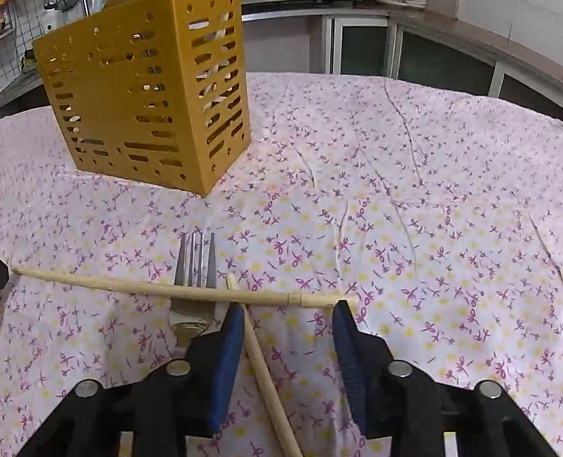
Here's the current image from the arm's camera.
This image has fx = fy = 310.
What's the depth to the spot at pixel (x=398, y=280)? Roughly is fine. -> about 0.15 m
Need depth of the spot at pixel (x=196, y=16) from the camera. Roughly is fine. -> about 0.13 m
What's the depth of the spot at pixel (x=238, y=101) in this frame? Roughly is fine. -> about 0.21 m
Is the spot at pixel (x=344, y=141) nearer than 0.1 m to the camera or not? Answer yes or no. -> no
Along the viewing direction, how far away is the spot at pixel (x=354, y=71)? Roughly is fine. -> about 1.16 m
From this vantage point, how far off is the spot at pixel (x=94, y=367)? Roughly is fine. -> about 0.12 m
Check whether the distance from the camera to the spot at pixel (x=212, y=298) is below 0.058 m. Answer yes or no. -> no
